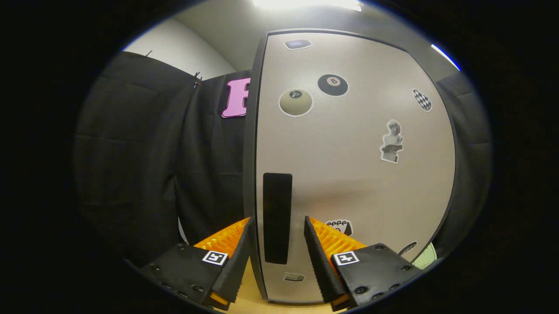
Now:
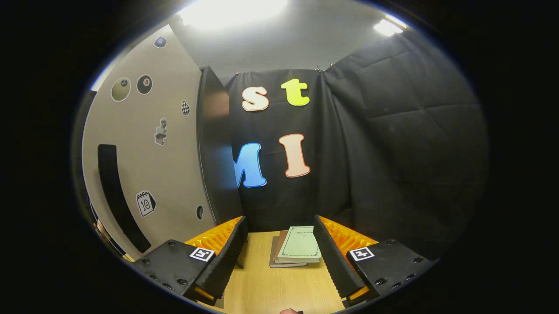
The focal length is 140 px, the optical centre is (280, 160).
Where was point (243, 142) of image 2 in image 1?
hidden
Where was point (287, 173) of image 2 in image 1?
hidden
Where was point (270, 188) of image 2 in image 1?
hidden
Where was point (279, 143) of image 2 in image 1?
hidden
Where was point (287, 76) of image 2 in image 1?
hidden
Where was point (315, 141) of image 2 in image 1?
hidden
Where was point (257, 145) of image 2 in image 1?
hidden
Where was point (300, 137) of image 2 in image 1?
hidden
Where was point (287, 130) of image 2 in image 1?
hidden
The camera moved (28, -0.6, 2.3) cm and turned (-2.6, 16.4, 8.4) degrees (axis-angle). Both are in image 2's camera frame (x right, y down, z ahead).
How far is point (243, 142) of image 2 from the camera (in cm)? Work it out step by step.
In image 1: hidden, so can't triangulate
Depth by eye ≈ 87.0 cm
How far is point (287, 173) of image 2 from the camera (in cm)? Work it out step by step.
In image 1: hidden, so can't triangulate
Depth by eye ≈ 88.1 cm
